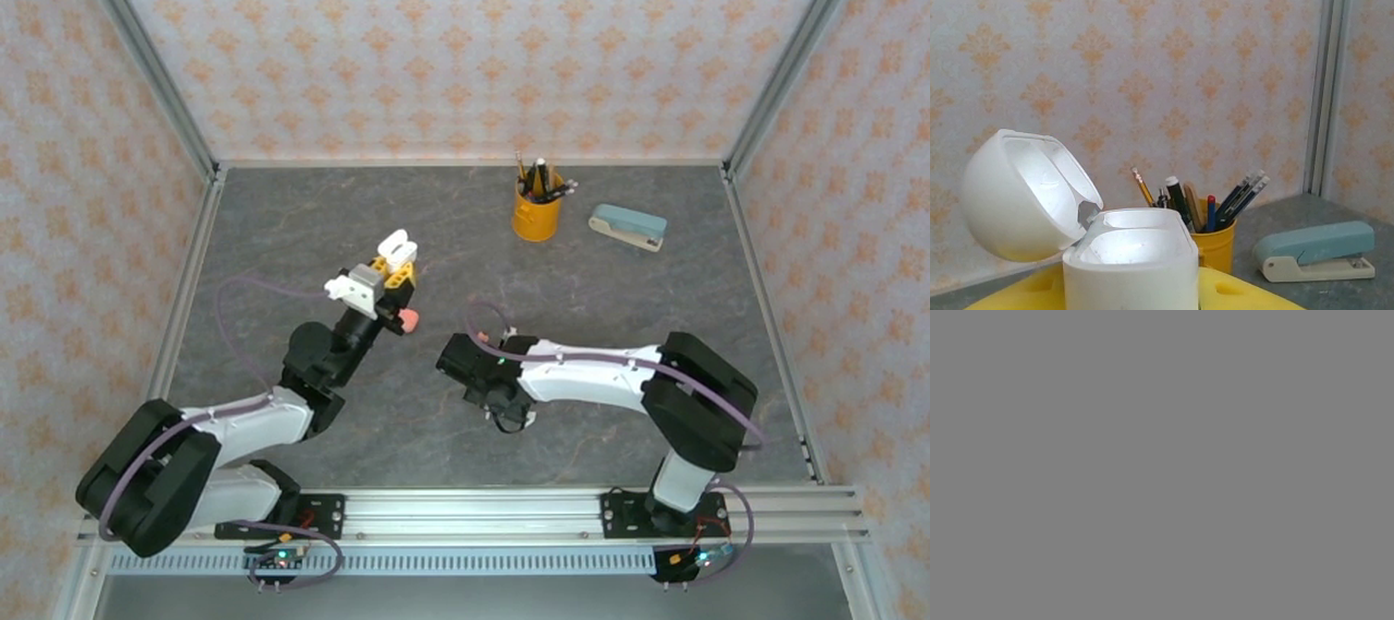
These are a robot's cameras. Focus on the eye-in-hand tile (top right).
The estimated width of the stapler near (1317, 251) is 2.6 inches.
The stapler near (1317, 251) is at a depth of 21.0 inches.
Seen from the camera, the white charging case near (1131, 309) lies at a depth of 2.3 inches.
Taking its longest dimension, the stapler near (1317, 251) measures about 5.7 inches.
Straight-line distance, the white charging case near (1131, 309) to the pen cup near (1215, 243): 15.0 inches.
